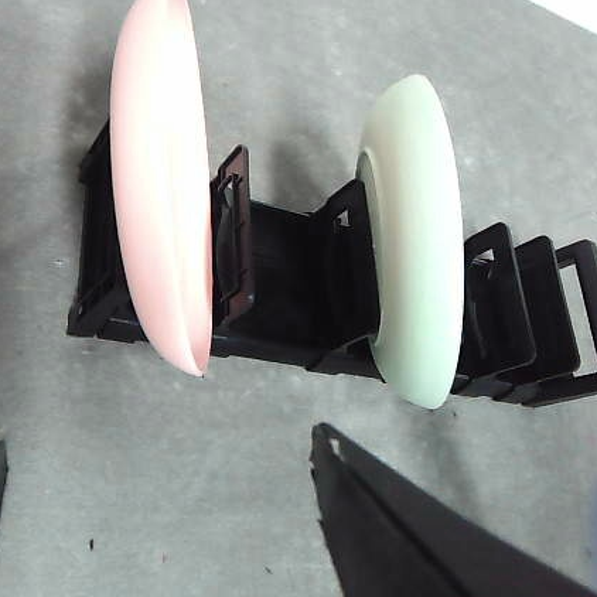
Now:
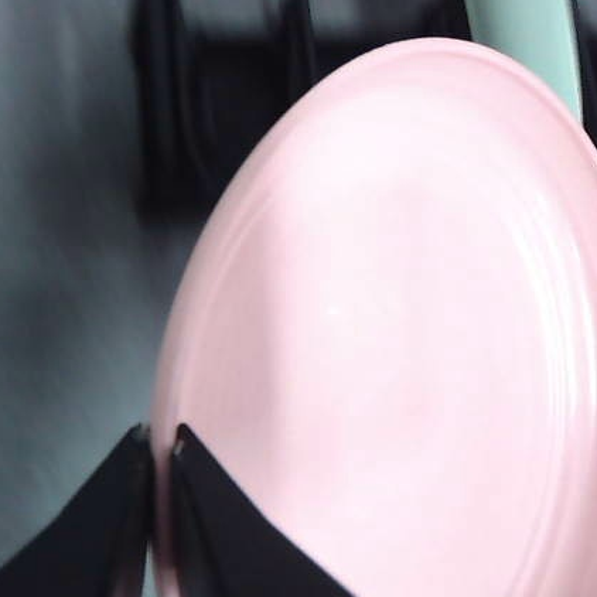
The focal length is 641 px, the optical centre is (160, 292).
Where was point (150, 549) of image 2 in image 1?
on the gripper
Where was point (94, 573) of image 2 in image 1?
on the gripper
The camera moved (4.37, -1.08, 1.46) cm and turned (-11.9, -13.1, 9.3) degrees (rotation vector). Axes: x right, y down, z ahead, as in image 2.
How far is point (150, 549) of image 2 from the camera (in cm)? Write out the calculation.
Same point in image 1: it moves with the camera, so can't triangulate
Estimated depth: about 11.3 cm
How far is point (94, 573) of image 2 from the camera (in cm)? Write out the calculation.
Same point in image 1: it moves with the camera, so can't triangulate
Estimated depth: about 7.6 cm
